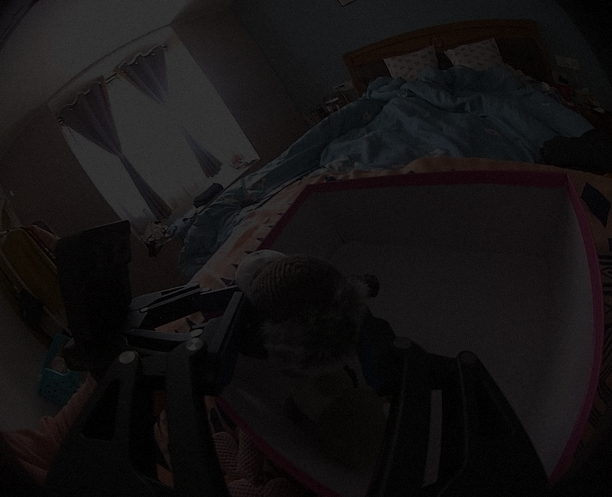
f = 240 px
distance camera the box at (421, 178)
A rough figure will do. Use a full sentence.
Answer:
From the viewpoint of this photo, the box at (421, 178) is 18cm away.
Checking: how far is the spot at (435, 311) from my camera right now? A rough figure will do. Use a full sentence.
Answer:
From the viewpoint of this photo, the spot at (435, 311) is 19cm away.
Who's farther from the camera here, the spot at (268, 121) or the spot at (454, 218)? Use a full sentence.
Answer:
Comparing the spot at (268, 121) with the spot at (454, 218), the object at greater depth is the spot at (268, 121).
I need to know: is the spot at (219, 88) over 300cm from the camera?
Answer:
No
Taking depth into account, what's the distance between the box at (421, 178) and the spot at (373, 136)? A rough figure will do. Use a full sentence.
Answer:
Going straight from the box at (421, 178) to the spot at (373, 136) covers 75cm.
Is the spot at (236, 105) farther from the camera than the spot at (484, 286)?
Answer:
Yes
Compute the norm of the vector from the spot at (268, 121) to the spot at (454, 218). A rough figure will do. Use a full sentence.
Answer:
Between the spot at (268, 121) and the spot at (454, 218), the distance is 256cm.
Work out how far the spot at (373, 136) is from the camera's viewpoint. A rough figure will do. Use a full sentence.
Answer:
The depth of the spot at (373, 136) is 82cm.
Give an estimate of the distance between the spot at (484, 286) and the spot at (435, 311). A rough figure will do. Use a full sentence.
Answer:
From the spot at (484, 286) to the spot at (435, 311) it is 6cm.
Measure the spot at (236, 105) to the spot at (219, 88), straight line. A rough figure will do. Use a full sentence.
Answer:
The distance from the spot at (236, 105) to the spot at (219, 88) is 27cm.
